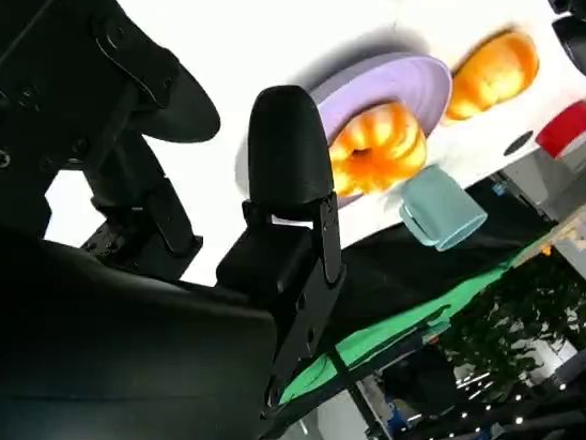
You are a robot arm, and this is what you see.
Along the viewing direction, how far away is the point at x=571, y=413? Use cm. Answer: I'd estimate 508.7 centimeters.
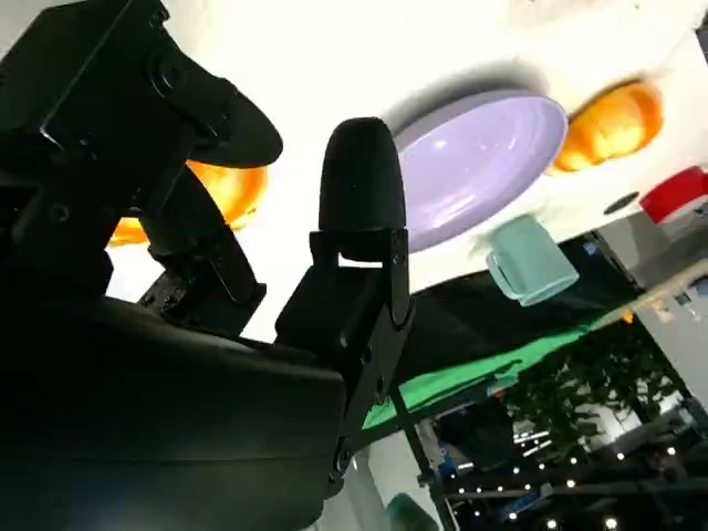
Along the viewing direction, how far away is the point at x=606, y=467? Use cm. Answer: I'd estimate 517.7 centimeters.
